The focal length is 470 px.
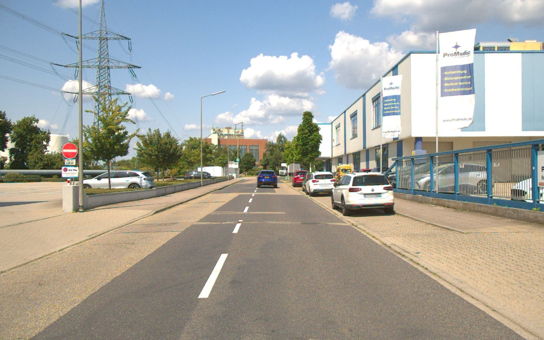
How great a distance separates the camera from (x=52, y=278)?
22.7 feet

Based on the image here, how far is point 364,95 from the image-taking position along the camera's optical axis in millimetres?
57301

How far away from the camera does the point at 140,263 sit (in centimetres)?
782

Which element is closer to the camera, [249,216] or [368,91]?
[249,216]

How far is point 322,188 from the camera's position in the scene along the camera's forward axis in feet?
95.2

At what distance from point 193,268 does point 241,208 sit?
11827 millimetres

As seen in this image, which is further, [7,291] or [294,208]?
[294,208]

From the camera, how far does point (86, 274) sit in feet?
23.6

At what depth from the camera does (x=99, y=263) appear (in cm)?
808

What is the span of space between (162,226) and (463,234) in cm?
798

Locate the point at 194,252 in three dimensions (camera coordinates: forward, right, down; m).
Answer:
(8.89, -1.47, 1.49)

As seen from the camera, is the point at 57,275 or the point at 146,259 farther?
the point at 146,259

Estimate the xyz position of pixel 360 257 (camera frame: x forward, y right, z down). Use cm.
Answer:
(839, 158, 150)

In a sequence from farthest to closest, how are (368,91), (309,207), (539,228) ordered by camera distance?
(368,91) > (309,207) > (539,228)

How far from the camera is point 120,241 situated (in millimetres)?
10654

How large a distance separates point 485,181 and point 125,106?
750 inches

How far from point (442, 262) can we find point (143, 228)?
26.4ft

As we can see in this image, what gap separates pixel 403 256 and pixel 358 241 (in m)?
1.72

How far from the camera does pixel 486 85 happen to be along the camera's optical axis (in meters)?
37.9

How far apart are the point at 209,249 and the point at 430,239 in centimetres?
491

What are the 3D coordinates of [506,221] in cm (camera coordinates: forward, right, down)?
(1192, 600, 127)

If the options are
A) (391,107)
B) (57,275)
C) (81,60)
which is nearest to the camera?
(57,275)

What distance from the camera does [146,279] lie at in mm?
6686
